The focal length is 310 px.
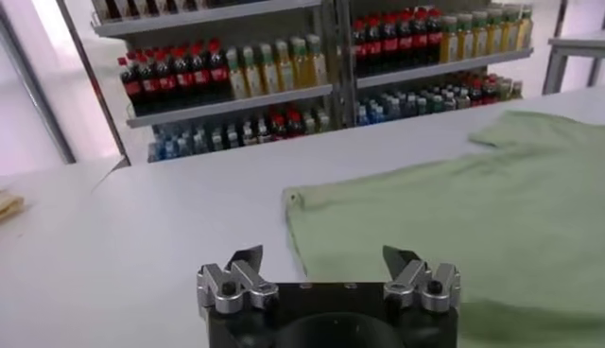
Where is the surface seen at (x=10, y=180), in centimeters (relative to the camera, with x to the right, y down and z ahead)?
(-58.8, 0.2, 62.3)

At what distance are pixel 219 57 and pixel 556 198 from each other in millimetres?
1265

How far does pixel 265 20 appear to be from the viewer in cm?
154.9

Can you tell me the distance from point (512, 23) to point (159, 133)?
177.0 cm

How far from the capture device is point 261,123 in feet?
4.990

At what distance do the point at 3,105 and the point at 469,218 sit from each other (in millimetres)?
2470

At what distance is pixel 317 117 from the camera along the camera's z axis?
1.539m

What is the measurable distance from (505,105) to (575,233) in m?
0.423

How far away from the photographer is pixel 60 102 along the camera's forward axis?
192.2 centimetres

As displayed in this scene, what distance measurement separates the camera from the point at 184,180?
531 millimetres

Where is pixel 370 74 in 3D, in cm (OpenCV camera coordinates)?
(30.8, -47.8, 142.1)

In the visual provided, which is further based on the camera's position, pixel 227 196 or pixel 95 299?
pixel 227 196

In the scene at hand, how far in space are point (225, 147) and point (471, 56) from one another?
1235mm

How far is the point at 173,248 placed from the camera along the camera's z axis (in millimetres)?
375

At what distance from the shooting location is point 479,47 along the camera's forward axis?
144.1cm

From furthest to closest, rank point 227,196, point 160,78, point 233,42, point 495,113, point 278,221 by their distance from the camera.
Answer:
point 233,42 → point 160,78 → point 495,113 → point 227,196 → point 278,221

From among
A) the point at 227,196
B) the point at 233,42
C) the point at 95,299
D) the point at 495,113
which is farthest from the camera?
the point at 233,42

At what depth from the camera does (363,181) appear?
0.454 m

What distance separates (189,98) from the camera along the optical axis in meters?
1.358

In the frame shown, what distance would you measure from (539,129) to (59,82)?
7.761 ft

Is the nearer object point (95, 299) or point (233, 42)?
point (95, 299)

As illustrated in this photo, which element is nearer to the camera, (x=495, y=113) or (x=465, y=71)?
(x=495, y=113)

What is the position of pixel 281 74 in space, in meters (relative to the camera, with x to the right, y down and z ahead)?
(-0.093, -0.458, 1.362)
